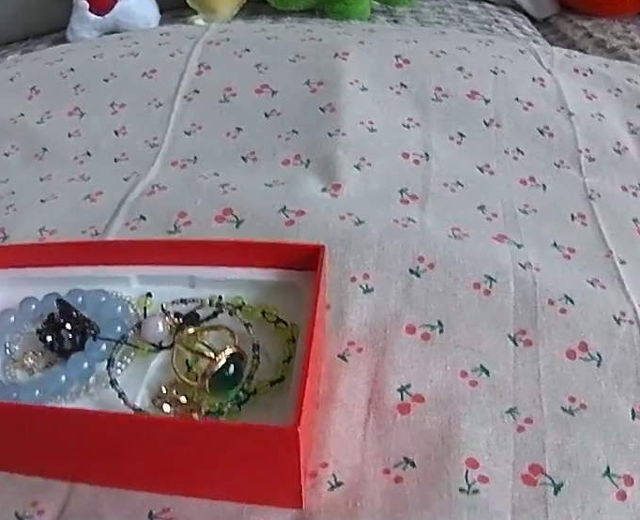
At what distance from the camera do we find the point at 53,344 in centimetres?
21.6

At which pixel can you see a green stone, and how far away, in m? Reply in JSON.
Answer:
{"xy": [225, 374], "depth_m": 0.200}

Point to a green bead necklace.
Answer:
(271, 336)

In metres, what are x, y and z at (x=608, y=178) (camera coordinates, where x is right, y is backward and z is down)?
(0.201, -0.371, -0.068)

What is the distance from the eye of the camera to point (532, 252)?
1.016ft

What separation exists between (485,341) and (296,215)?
0.123 m

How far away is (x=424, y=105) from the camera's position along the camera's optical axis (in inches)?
16.18

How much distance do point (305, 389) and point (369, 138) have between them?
0.786 ft

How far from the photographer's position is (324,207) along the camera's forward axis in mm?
328

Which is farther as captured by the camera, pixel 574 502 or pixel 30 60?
pixel 30 60

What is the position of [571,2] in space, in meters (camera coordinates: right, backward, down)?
(0.347, -0.701, -0.380)

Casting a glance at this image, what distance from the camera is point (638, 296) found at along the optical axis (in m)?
0.285

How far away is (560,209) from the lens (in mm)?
350

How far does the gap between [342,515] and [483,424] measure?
0.237 feet

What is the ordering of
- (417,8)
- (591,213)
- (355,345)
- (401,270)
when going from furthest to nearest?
(417,8)
(591,213)
(401,270)
(355,345)

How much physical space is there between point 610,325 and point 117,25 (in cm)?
58.1

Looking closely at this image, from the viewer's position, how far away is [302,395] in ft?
0.590

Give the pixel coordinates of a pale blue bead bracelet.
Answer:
[9, 354]

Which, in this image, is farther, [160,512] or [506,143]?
[506,143]

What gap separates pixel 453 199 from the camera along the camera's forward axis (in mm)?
351
